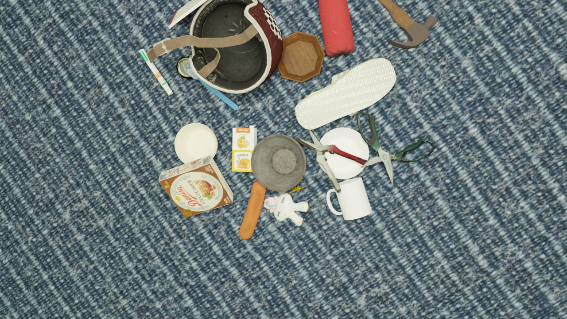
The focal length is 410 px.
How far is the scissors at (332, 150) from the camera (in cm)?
102.7
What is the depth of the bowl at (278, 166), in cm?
105.7
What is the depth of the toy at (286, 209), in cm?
108.4
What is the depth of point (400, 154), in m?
1.024
